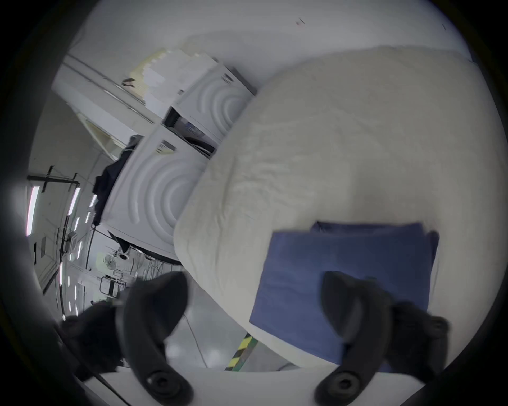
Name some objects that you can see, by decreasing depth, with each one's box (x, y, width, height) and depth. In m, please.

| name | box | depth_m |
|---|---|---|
| white washing machine | [172, 64, 81, 84] | 0.728 |
| white washing machine | [101, 125, 107, 135] | 0.537 |

